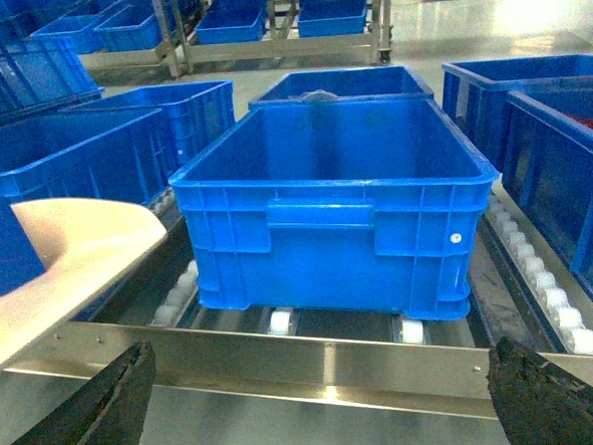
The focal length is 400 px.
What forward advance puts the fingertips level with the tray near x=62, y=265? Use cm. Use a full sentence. In the gripper's forward direction, the gap from the tips to the tray near x=62, y=265 measures 21.9 cm.
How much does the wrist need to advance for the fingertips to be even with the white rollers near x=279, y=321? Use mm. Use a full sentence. Ignoring sideways offset, the white rollers near x=279, y=321 is ahead of the fingertips along the tool axis by 284 mm.
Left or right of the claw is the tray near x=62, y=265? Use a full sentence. Compared with the jaws, the tray near x=62, y=265 is off to the left.
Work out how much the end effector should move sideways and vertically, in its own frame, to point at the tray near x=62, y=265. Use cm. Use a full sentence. To center the tray near x=62, y=265 on the tool axis, the gripper moves 20.6 cm left and 11.9 cm down.
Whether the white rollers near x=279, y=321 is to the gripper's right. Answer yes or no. No
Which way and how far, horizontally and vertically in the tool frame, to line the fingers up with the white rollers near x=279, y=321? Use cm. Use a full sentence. The alignment correction needed for the white rollers near x=279, y=321 in the gripper's frame is 1.6 cm left and 23.6 cm down.
